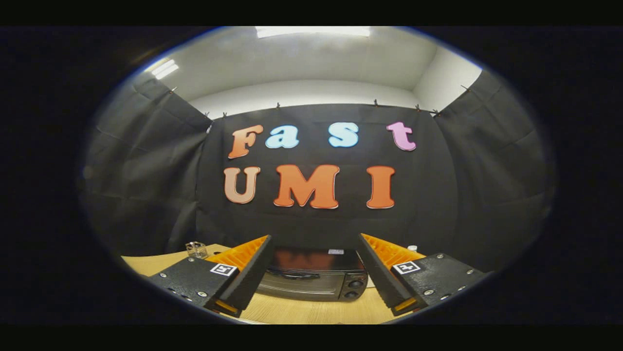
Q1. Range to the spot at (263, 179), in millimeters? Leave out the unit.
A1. 965

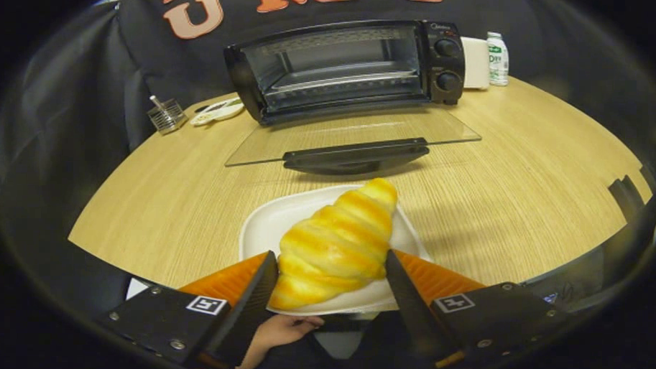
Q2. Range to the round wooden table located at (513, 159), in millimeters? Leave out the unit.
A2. 238

